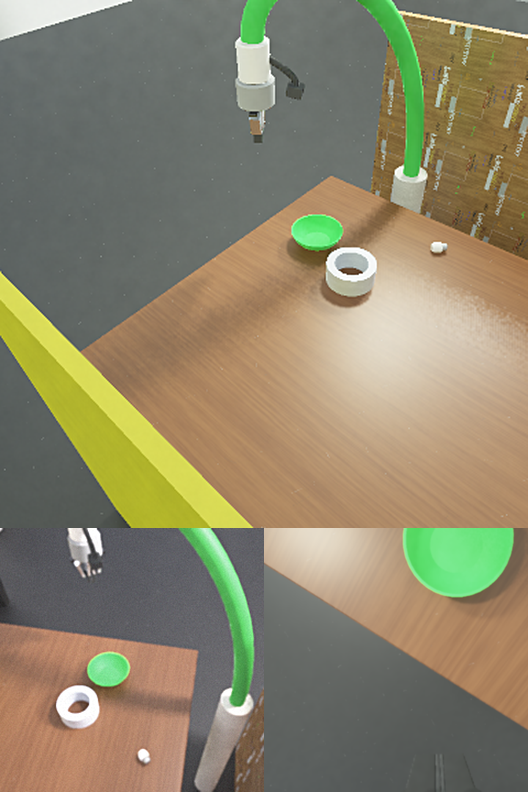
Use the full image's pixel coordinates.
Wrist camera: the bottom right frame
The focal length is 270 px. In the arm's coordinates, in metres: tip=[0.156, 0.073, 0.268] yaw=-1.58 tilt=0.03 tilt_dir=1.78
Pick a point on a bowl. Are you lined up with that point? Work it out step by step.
Bowl: at (458, 557)
Spot straight below the gripper: (441, 648)
Offset right in the image ≈ 0.024 m
Offset up in the image ≈ 0.118 m
Image right, in the arm's axes = (cos(yaw), sin(yaw)) = (cos(-1.58), sin(-1.58)) = (-0.009, -1.000)
Image up, in the arm's axes = (-sin(yaw), cos(yaw)) = (1.000, -0.009)
Move = offset right × image right + offset up × image up = 0.024 × (-0.009, -1.000) + 0.118 × (1.000, -0.009) = (0.118, -0.025) m
Target = tip + move = (0.156, 0.073) + (0.118, -0.025) = (0.274, 0.048) m
Length of the move = √(0.118² + (-0.025)²) = 0.121 m
Lined up (within 0.02 m)? 0.121 ≥ 0.02, so no
